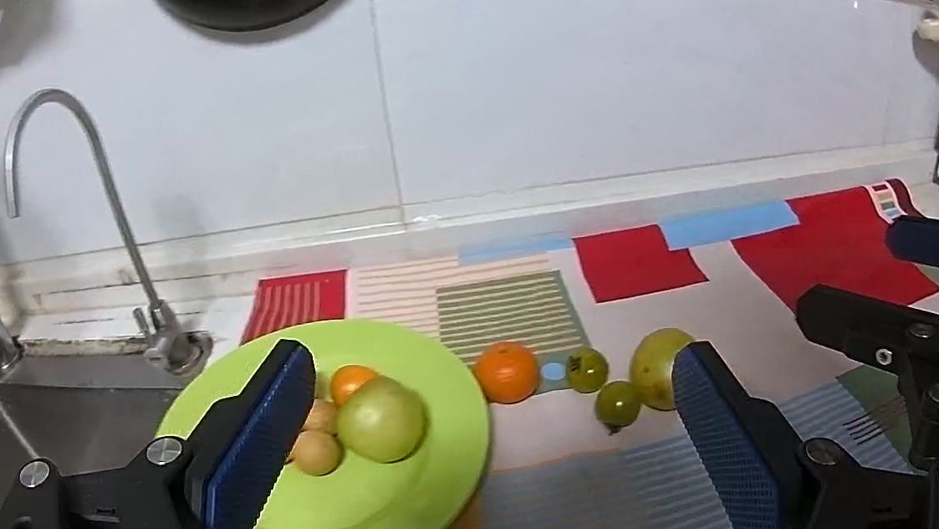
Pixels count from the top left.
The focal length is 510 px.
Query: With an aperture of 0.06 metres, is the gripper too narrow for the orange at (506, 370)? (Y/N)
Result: N.
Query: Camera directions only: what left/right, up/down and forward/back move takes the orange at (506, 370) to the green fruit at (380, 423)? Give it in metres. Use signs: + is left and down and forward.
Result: [+0.069, +0.016, -0.051]
